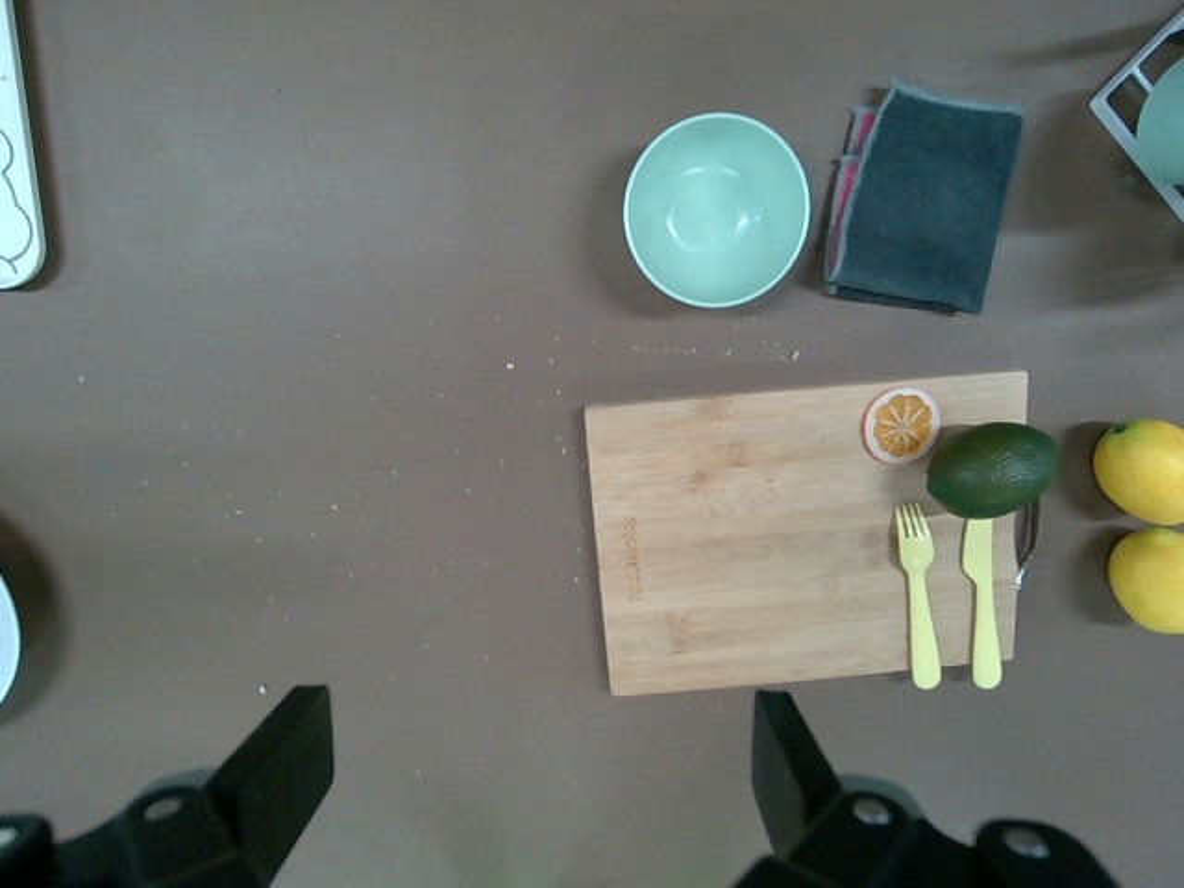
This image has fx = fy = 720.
**Question:** where is the yellow plastic fork at (914, 541) relative to the orange slice at (901, 420) in camera left/right, up/down, forward/back terms? I need it in millimeters. A rough figure will do.
**Answer:** right 15 millimeters, down 91 millimeters and forward 13 millimeters

**Question:** Looking at the gripper camera image, is the orange slice wider than 81 millimeters?
**Answer:** no

